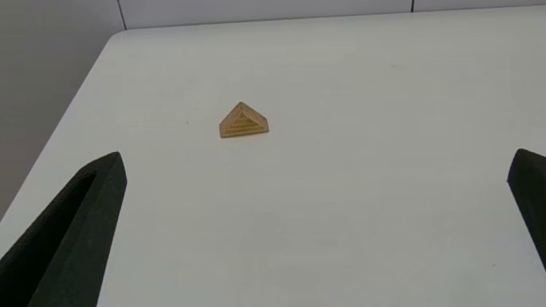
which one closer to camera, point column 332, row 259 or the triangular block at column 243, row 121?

point column 332, row 259

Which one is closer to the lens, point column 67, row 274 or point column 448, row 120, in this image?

point column 67, row 274

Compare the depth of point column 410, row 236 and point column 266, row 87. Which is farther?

point column 266, row 87

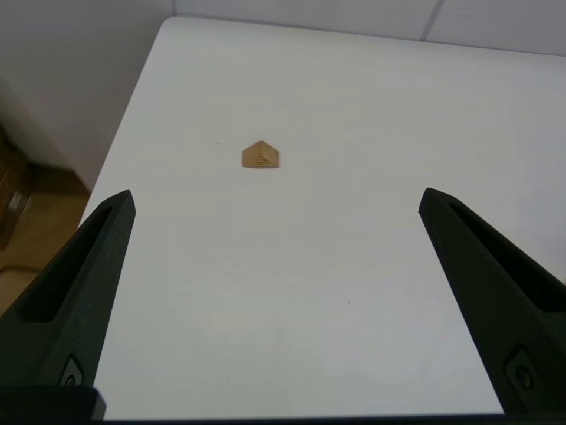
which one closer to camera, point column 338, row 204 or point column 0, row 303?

point column 338, row 204

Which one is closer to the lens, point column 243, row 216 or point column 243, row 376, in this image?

point column 243, row 376

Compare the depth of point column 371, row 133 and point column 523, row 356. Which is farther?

point column 371, row 133

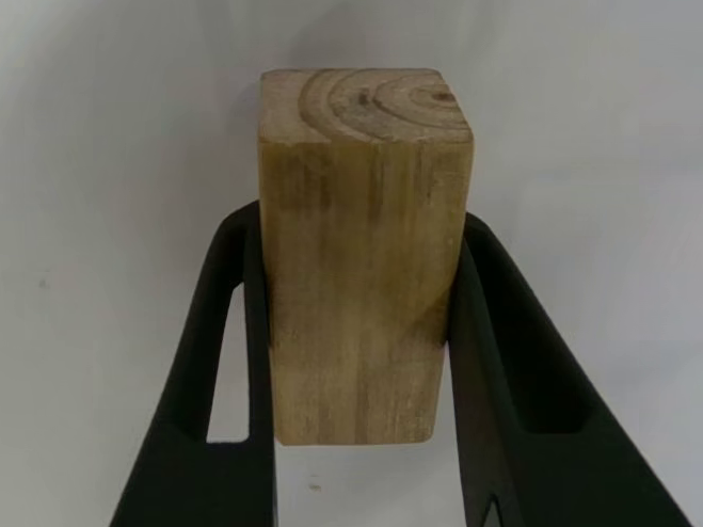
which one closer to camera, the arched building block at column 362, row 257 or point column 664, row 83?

the arched building block at column 362, row 257

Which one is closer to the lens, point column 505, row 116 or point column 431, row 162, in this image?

point column 431, row 162

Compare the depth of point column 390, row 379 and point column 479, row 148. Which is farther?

point column 479, row 148

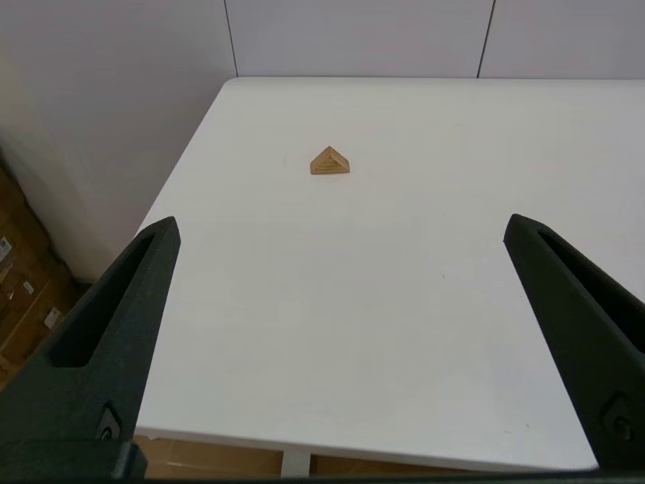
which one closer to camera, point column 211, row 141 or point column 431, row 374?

point column 431, row 374

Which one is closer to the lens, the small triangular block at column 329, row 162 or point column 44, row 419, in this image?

point column 44, row 419

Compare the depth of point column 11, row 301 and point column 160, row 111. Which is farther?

point column 11, row 301

